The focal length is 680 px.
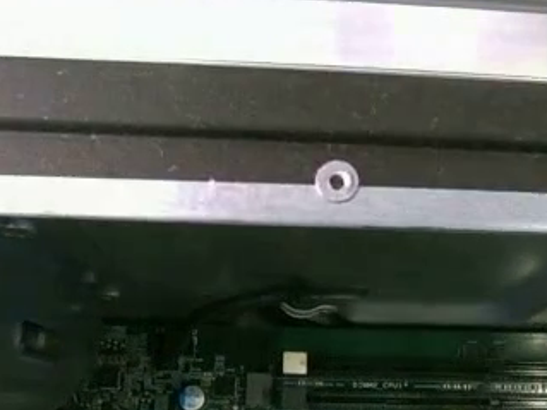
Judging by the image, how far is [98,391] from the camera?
216 millimetres

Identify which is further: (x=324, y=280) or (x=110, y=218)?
(x=324, y=280)

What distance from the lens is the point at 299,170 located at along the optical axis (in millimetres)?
79

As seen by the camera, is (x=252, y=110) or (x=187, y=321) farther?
(x=187, y=321)

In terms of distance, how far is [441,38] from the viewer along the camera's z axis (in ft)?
0.91

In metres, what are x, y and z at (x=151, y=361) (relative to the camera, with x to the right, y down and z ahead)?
(-0.039, 0.050, 0.219)

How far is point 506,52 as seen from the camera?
27.7 centimetres

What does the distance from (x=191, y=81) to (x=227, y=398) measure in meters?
0.15

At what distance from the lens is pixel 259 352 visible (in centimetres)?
21.9

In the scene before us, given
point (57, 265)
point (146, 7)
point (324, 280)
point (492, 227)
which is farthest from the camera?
point (146, 7)

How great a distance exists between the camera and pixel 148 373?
0.22 metres

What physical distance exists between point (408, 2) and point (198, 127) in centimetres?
22.7

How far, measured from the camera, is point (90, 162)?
7.9 cm

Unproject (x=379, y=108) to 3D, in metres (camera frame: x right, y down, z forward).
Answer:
(0.012, -0.011, 0.079)

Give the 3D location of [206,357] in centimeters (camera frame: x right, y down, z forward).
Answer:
(-2.1, 4.9, 21.9)

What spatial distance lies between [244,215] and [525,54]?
0.23m

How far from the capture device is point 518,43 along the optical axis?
0.911 feet

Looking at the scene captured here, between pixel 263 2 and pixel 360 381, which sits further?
pixel 263 2

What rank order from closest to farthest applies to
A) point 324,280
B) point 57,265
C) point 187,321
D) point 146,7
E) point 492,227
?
point 492,227 → point 57,265 → point 324,280 → point 187,321 → point 146,7

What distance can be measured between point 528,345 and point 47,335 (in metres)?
0.15

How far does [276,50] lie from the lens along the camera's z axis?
0.28 m

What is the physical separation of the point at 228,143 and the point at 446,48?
0.22 m
